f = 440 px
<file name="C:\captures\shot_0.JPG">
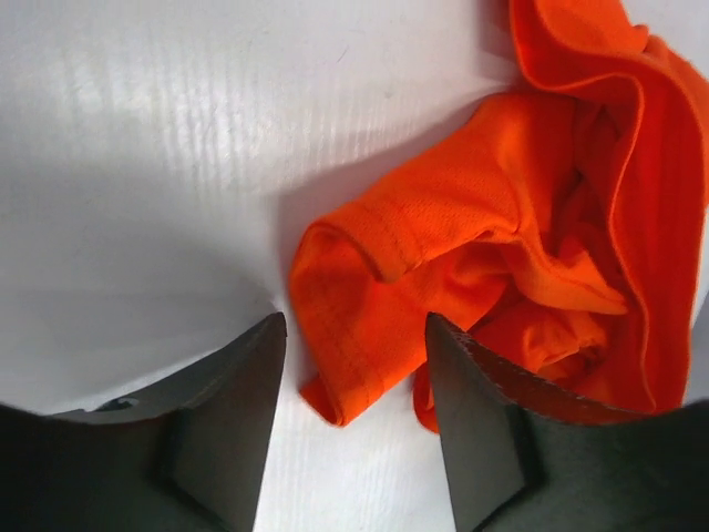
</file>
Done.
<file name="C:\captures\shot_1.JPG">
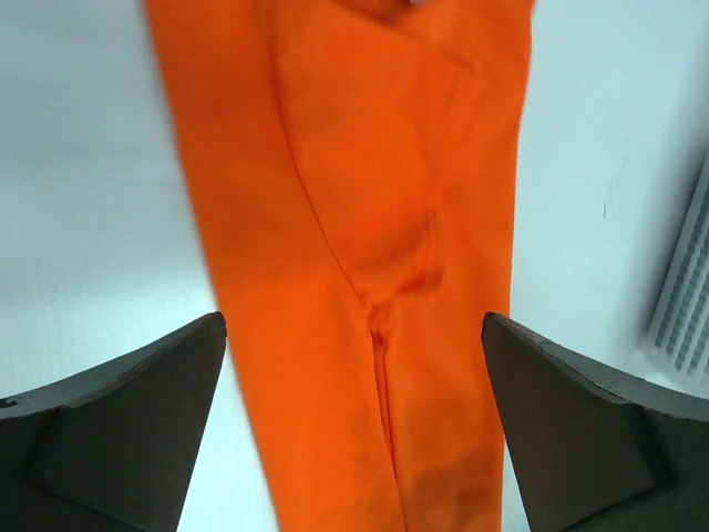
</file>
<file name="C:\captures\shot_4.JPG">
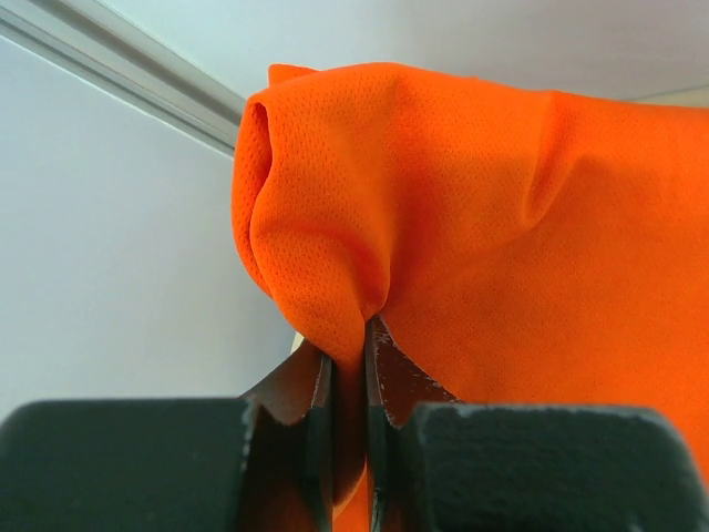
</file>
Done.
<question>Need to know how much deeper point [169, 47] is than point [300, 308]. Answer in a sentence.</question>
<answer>Depth-wise, point [169, 47] exceeds point [300, 308] by 0.149 m.</answer>
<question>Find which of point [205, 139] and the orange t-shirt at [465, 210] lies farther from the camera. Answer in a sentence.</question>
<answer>Depth comparison of point [205, 139] and the orange t-shirt at [465, 210]: the farther is point [205, 139].</answer>
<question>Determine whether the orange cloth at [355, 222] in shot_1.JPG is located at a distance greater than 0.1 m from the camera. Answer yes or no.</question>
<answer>yes</answer>
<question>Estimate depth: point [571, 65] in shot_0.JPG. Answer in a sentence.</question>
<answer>Point [571, 65] in shot_0.JPG sits 0.155 m from the camera.</answer>
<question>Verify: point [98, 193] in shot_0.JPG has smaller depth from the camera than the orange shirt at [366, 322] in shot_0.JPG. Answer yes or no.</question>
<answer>yes</answer>
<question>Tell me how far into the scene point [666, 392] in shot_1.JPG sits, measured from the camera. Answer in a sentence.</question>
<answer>Point [666, 392] in shot_1.JPG lies at roughly 0.081 m from the camera.</answer>
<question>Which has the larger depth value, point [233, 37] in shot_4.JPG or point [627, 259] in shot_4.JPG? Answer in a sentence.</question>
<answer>Between point [627, 259] in shot_4.JPG and point [233, 37] in shot_4.JPG, the one that lies farther from the camera is point [233, 37] in shot_4.JPG.</answer>
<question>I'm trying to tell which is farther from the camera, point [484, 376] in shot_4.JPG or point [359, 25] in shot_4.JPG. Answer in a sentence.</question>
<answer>Between point [484, 376] in shot_4.JPG and point [359, 25] in shot_4.JPG, the one lying at greater depth is point [359, 25] in shot_4.JPG.</answer>
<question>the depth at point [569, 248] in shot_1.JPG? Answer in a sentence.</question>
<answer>The camera's distance to point [569, 248] in shot_1.JPG comes out to 0.372 m.</answer>
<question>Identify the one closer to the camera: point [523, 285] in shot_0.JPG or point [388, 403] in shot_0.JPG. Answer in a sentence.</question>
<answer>When point [523, 285] in shot_0.JPG and point [388, 403] in shot_0.JPG are compared by distance to the camera, the closer is point [523, 285] in shot_0.JPG.</answer>
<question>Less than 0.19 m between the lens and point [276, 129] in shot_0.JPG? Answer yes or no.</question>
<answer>yes</answer>
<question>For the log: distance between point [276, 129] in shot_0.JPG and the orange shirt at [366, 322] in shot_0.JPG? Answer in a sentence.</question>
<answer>The distance from point [276, 129] in shot_0.JPG to the orange shirt at [366, 322] in shot_0.JPG is 0.074 m.</answer>
